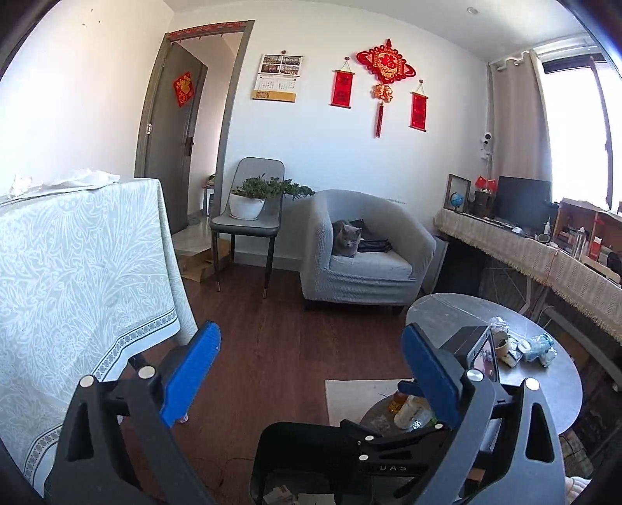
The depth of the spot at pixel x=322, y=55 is 4.4 ft.
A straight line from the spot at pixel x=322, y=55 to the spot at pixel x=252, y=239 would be 5.1 ft long.
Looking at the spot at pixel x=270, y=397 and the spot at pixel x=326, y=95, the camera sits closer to the spot at pixel x=270, y=397.
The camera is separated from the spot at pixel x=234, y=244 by 5.7 ft.
